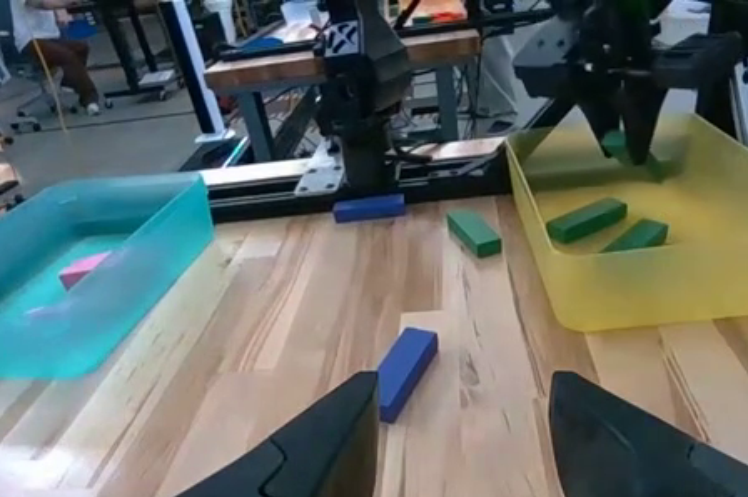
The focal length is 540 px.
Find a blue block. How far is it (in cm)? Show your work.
Pixel: (411, 352)
Edge pixels: (382, 361), (416, 381)
Span in pixels = √((416 − 382)² + (381 − 361)²) = 39 px
Actual span ≈ 2.6 cm
Distance = focal length × actual span ÷ span in pixels = 540 × 2.6 ÷ 39 = 36.0 cm
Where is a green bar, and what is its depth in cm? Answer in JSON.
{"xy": [641, 234], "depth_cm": 44.6}
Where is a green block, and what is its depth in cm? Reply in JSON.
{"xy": [468, 225], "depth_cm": 50.4}
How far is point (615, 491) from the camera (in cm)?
7.9
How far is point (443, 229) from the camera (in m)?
0.532
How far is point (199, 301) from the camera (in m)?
0.477
